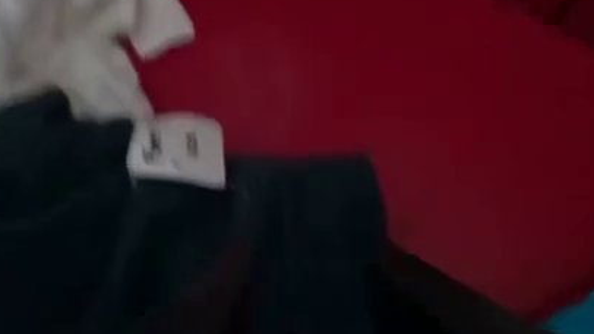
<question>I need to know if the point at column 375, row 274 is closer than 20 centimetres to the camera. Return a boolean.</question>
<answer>True</answer>
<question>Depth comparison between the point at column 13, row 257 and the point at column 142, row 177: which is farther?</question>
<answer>The point at column 142, row 177.</answer>
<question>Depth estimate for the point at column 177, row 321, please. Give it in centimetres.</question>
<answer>6.5 centimetres.</answer>
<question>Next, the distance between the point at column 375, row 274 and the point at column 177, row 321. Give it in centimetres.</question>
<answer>4.4 centimetres.</answer>
